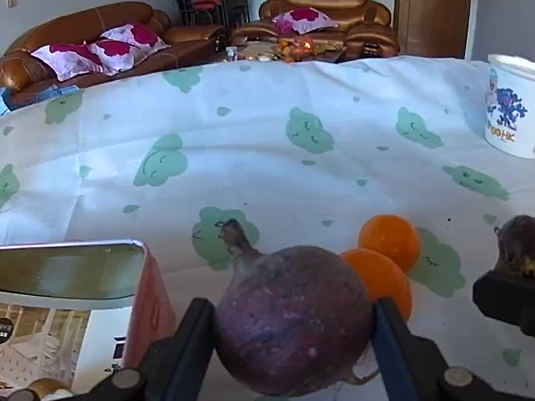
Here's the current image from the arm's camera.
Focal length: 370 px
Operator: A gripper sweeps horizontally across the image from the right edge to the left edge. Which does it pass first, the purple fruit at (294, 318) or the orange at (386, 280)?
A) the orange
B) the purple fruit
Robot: A
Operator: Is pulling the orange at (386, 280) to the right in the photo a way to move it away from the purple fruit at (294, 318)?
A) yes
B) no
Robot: A
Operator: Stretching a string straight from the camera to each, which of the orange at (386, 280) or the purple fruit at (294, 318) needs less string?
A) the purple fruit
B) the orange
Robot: A
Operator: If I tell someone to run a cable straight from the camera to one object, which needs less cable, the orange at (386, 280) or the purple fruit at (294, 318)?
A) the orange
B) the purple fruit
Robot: B
